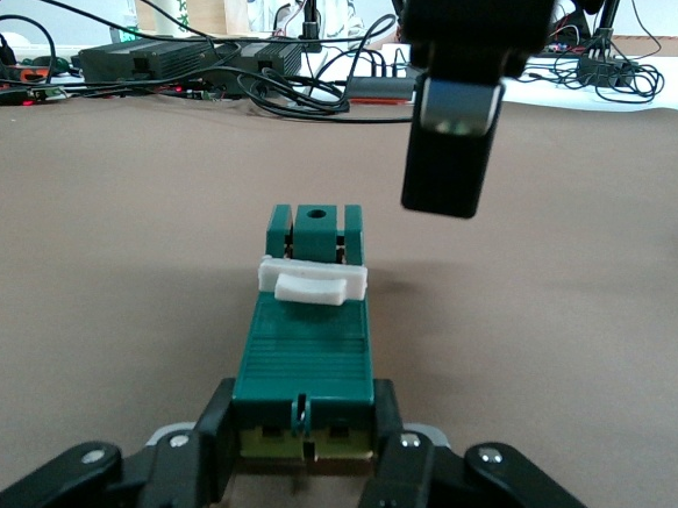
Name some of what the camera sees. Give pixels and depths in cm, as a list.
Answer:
- load switch [307, 348]: 15.1 cm

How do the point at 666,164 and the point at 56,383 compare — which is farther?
the point at 666,164

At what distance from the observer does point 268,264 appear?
6.23 inches

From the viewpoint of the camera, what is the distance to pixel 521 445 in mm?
152

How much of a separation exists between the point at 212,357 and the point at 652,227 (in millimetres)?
288

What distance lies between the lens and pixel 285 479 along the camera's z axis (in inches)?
5.59

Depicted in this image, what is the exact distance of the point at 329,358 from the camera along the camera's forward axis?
147mm

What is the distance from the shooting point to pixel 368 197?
33.5cm

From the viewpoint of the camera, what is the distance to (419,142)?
166mm

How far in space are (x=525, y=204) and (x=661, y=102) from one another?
503 millimetres

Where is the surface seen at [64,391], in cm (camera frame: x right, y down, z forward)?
(-10.6, 5.3, 17.4)

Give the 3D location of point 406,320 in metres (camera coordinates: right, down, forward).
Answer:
(0.032, 0.031, 0.211)

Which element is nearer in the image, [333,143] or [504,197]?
[504,197]

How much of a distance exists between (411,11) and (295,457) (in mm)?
141

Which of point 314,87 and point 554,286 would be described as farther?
point 314,87

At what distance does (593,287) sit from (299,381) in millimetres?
176

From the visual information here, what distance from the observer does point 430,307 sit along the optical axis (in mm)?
220

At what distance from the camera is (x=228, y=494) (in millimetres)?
138
